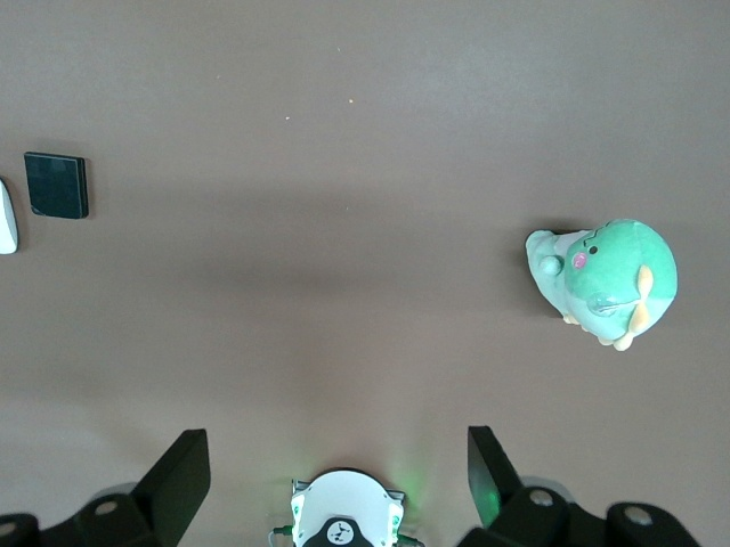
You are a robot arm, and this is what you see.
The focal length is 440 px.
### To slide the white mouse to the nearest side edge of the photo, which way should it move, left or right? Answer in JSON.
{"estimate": "left"}

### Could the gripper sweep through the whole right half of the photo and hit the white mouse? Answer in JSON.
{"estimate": "no"}

